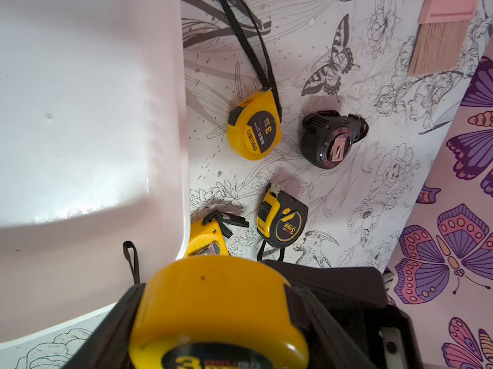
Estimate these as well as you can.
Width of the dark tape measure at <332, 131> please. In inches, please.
2.4 inches

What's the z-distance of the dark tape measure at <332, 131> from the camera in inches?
10.1 inches

